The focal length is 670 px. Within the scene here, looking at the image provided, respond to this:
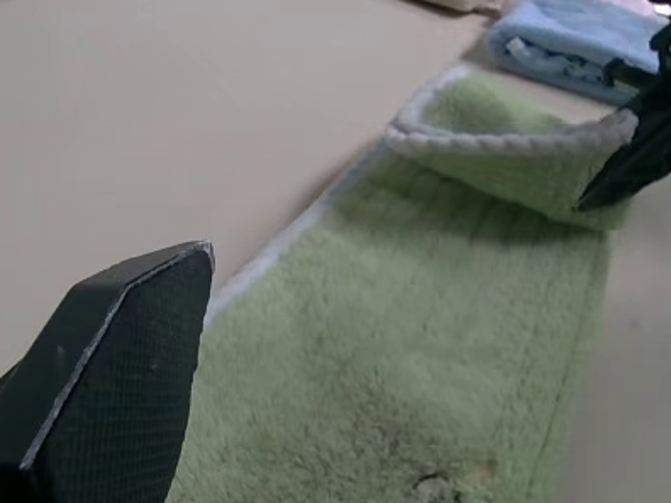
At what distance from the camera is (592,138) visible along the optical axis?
26.6 cm

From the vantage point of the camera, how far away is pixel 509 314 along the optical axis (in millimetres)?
244

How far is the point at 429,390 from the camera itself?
0.672 feet

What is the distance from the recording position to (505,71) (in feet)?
1.659

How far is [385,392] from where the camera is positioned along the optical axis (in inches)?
7.94

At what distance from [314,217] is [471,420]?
11.4cm

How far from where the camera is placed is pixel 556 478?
18.8 centimetres

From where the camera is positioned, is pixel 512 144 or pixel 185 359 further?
pixel 512 144

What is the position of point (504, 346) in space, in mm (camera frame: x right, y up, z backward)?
(58, -33, -228)

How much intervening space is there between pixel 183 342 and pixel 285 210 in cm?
19.9

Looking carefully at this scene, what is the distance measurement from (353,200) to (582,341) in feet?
0.365

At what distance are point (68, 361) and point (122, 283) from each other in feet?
0.044

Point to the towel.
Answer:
(436, 354)

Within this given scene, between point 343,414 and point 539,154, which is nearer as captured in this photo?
point 343,414

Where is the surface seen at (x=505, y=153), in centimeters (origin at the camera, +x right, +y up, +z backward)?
(7.2, 4.1, -27.3)

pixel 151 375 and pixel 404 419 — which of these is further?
pixel 404 419

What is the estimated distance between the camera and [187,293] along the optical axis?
0.313ft

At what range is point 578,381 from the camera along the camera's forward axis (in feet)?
0.727
